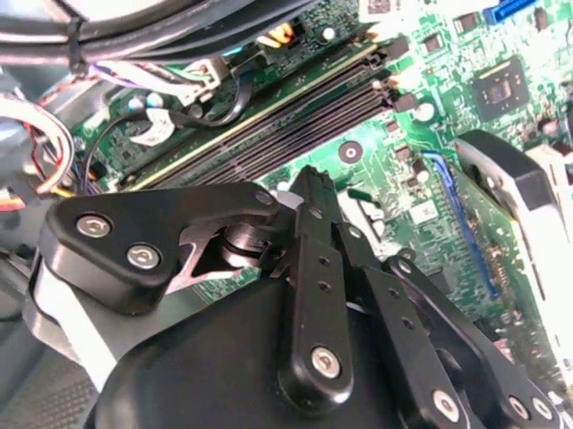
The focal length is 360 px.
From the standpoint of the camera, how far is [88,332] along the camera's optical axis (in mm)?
68

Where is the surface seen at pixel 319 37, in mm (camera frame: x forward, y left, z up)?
(146, -14, 73)

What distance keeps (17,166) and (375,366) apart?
22.2 cm

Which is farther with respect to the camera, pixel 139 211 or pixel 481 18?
pixel 481 18

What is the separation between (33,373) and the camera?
0.679 ft

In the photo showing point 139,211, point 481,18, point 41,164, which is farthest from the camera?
point 41,164

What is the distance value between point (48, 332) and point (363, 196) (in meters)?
0.152

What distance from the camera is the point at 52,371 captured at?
0.197m

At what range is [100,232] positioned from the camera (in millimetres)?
73

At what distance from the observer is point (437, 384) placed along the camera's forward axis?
2.76 inches

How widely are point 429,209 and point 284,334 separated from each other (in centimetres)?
14.8

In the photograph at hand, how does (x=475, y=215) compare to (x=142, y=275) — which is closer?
(x=142, y=275)

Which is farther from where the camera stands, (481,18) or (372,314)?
(481,18)

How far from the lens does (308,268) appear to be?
87 millimetres

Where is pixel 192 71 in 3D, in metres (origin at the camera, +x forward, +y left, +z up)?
(0.136, 0.036, 0.054)

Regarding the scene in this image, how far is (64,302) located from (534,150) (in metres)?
0.198

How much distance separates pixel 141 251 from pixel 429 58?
14.5 centimetres

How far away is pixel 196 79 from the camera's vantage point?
0.447ft

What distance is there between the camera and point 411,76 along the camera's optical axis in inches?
5.54

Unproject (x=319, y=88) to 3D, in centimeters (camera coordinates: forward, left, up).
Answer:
(15.8, -1.5, 5.6)

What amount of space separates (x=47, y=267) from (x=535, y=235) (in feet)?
0.456

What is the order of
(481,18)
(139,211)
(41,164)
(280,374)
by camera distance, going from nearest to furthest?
(280,374) < (139,211) < (481,18) < (41,164)

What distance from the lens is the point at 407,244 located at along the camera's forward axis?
0.206 m
